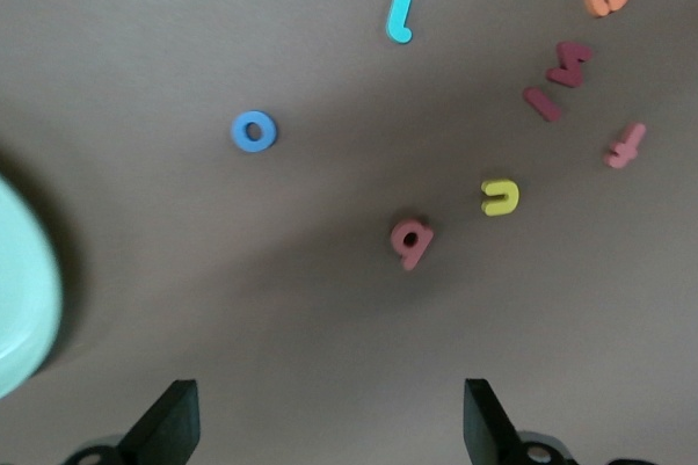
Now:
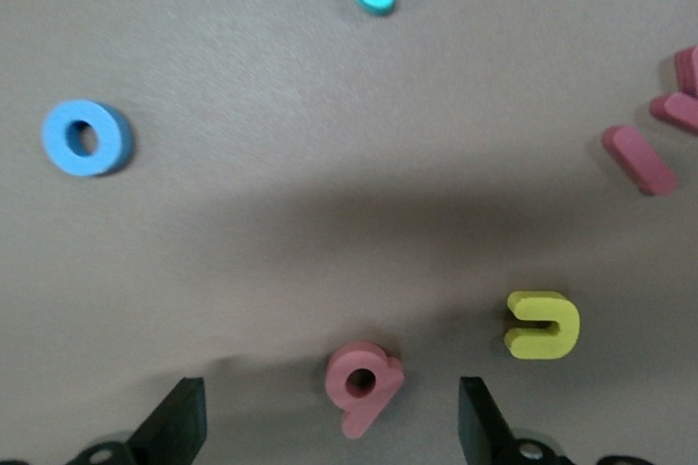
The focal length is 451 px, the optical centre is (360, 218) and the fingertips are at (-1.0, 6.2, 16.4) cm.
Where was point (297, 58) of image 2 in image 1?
[360, 73]
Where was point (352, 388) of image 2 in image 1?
[406, 243]
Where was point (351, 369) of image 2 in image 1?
[405, 234]
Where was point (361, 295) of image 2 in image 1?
[405, 194]
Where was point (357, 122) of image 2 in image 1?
[394, 102]
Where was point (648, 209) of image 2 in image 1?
[548, 128]
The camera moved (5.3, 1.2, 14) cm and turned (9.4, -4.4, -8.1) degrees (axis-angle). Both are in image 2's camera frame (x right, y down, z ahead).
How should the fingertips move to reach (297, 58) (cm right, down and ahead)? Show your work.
In image 1: (360, 73)
Lens distortion: small
Corrected for the turn = (360, 73) rotated by (-9.4, 4.4, 8.1) degrees = (409, 154)
Parallax in x = 409 − 297 = 112 px
Pixels from centre = 409 − 360 = 49 px
Depth = (focal length × move right − pixels from centre × move ahead) / parallax = (451 × 5.3 − 49 × 14) / 112 = (2390.3 − 686) / 112 = 1704.3 / 112 = 15.2 cm
Right of the camera = (x − centre x) × depth / focal length = (297 − 360) × 15.2 / 451 = -2.1 cm
Down from the camera = (y − centre y) × depth / focal length = (58 − 218) × 15.2 / 451 = -5.4 cm
Offset = (right, down, depth) − fingertips = (-2.1, -5.4, 15.2) − (-1.0, 6.2, 16.4) = (-1.1, -11.6, -1.2) cm
Would closing now pinch that exact spot? no
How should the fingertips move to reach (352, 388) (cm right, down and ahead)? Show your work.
In image 1: (406, 243)
Lens distortion: small
Corrected for the turn = (406, 243) rotated by (-9.4, 4.4, 8.1) degrees = (433, 328)
Parallax in x = 433 − 352 = 81 px
Pixels from centre = 433 − 360 = 73 px
Depth = (focal length × move right − pixels from centre × move ahead) / parallax = (451 × 5.3 − 73 × 14) / 81 = (2390.3 − 1022) / 81 = 1368.3 / 81 = 16.9 cm
Right of the camera = (x − centre x) × depth / focal length = (352 − 360) × 16.9 / 451 = -0.3 cm
Down from the camera = (y − centre y) × depth / focal length = (388 − 218) × 16.9 / 451 = 6.4 cm
Offset = (right, down, depth) − fingertips = (-0.3, 6.4, 16.9) − (-1.0, 6.2, 16.4) = (0.7, 0.2, 0.5) cm
Would closing now pinch that exact spot? yes
